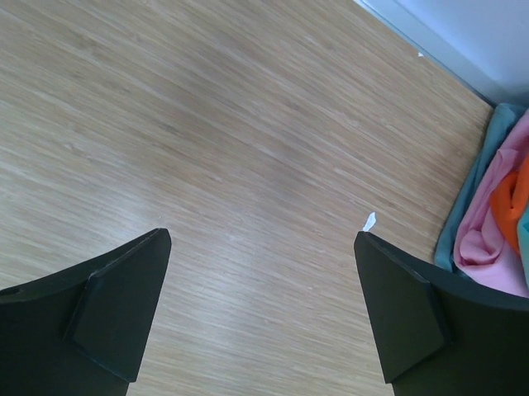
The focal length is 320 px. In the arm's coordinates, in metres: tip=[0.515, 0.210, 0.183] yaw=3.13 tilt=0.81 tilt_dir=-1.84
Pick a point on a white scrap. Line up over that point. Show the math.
White scrap: pixel (372, 219)
Going straight down, the gripper lands at: (217, 200)
Gap right in the image ~ 0.169 m
Gap up in the image ~ -0.024 m
Image right, in the arm's axes = (cos(yaw), sin(yaw)) = (cos(3.13), sin(3.13)) = (-1.000, 0.012)
Image up, in the arm's axes = (-sin(yaw), cos(yaw)) = (-0.012, -1.000)
Move = gap right * image right + gap up * image up = 0.169 * (-1.000, 0.012) + (-0.024) * (-0.012, -1.000) = (-0.169, 0.026) m
New position = tip + move = (0.515, 0.210) + (-0.169, 0.026) = (0.346, 0.236) m
Distance to move = sqrt((-0.169)**2 + 0.026**2) = 0.171 m
Lined up to begin with (within 0.02 m)? 0.171 >= 0.02, so no
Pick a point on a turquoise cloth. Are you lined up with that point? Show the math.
Turquoise cloth: pixel (506, 115)
Going straight down, the gripper lands at: (217, 200)
Gap right in the image ~ 0.326 m
Gap up in the image ~ 0.093 m
Image right, in the arm's axes = (cos(yaw), sin(yaw)) = (cos(3.13), sin(3.13)) = (-1.000, 0.012)
Image up, in the arm's axes = (-sin(yaw), cos(yaw)) = (-0.012, -1.000)
Move = gap right * image right + gap up * image up = 0.326 * (-1.000, 0.012) + 0.093 * (-0.012, -1.000) = (-0.327, -0.089) m
New position = tip + move = (0.515, 0.210) + (-0.327, -0.089) = (0.188, 0.121) m
Distance to move = sqrt((-0.327)**2 + (-0.089)**2) = 0.339 m
Lined up (within 0.02 m)? 0.339 >= 0.02, so no
